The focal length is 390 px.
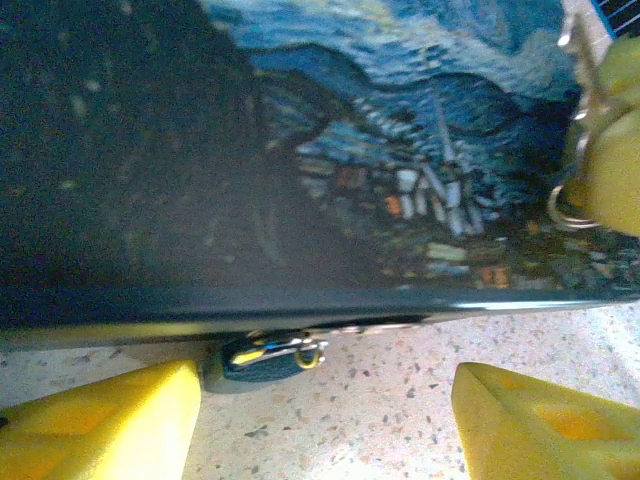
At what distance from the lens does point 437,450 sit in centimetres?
13.9

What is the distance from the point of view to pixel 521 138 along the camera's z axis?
7.9cm

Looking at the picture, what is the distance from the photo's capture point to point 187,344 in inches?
4.16

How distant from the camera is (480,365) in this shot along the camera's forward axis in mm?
86

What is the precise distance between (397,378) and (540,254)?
0.084m

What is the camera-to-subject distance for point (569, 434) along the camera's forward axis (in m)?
0.070

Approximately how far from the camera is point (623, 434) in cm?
6.1

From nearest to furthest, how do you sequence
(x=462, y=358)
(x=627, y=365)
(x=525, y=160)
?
(x=525, y=160) → (x=462, y=358) → (x=627, y=365)

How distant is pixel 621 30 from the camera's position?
466mm

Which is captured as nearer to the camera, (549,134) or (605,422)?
(605,422)

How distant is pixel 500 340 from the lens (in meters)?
0.175

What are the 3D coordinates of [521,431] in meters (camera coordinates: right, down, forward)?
(0.033, 0.032, 0.063)

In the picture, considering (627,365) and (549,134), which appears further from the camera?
(627,365)

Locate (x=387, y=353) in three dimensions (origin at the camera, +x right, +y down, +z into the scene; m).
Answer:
(0.024, 0.041, 0.140)

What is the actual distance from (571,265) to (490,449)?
1.54 inches

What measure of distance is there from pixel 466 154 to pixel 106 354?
0.307 ft

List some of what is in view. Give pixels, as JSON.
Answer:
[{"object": "small dark-blue padlock", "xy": [262, 358]}, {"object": "small key ring", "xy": [565, 205]}, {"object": "starry-night tin", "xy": [330, 150]}]

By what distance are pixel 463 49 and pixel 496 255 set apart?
0.043 metres
